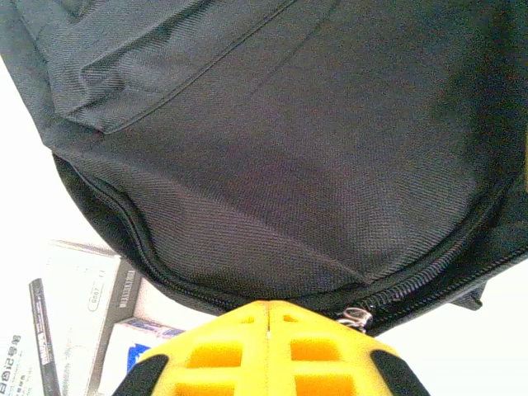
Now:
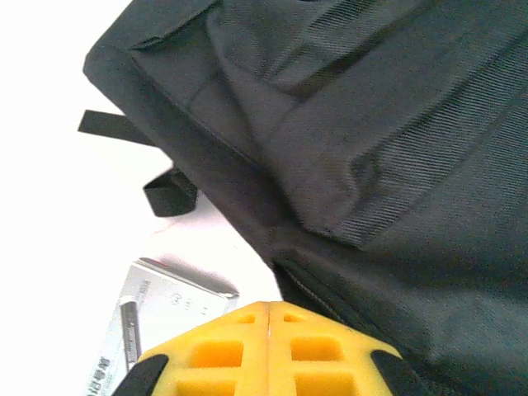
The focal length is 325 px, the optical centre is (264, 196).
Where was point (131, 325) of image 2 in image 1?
[38, 299]
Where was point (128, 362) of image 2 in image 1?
[37, 334]
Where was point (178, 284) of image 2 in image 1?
[78, 254]
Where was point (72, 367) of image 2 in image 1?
out of view
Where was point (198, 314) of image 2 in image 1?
[96, 278]
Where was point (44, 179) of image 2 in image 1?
out of view
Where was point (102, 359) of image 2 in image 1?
[14, 336]
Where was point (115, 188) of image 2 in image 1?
[30, 185]
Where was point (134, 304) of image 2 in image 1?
[40, 280]
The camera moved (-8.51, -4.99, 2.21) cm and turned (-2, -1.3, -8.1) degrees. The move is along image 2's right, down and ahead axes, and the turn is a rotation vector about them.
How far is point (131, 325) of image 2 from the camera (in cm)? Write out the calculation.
In image 1: (38, 299)
Lens distortion: small
Corrected for the turn = (38, 299) rotated by (2, 1.3, 8.1) degrees = (40, 254)
Disparity in x = 40 − 131 = -91 px
Pixels from centre = 40 − 264 = -224 px
Depth = (focal length × move right − pixels from centre × move ahead) / disparity = (325 × (-8.51) − (-224) × 2.21) / (-91) = (-2765.75 − (-495.04)) / (-91) = -2270.71 / (-91) = 25.0 cm
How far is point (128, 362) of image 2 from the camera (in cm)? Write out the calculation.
In image 1: (37, 334)
Lens distortion: small
Corrected for the turn = (37, 334) rotated by (2, 1.3, 8.1) degrees = (35, 287)
Disparity in x = 35 − 128 = -93 px
Pixels from centre = 35 − 264 = -229 px
Depth = (focal length × move right − pixels from centre × move ahead) / disparity = (325 × (-8.51) − (-229) × 2.21) / (-93) = (-2765.75 − (-506.09)) / (-93) = -2259.66 / (-93) = 24.3 cm
